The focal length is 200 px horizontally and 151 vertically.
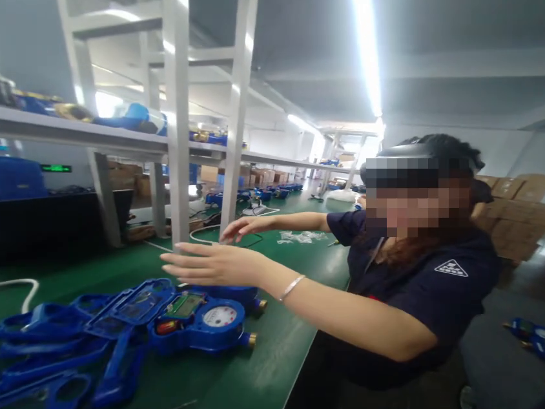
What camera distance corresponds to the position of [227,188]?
0.654m

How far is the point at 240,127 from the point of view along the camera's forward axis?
59.9cm

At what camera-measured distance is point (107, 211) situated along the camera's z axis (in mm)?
752

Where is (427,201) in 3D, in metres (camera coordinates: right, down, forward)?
(0.313, -0.009, 0.382)

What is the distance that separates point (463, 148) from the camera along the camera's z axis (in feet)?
1.188

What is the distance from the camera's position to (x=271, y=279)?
302 mm

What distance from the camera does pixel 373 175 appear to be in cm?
46.0

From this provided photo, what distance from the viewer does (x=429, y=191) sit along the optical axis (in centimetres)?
38.1

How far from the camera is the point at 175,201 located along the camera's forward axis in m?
0.553

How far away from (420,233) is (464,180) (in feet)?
0.498

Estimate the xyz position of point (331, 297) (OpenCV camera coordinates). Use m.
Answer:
(0.078, 0.166, 0.255)

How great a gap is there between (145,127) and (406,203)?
64.1cm

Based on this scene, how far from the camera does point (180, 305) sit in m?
0.369

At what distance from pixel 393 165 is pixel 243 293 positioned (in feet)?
1.655

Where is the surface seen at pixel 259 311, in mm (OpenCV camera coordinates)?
(-29, 330, 457)
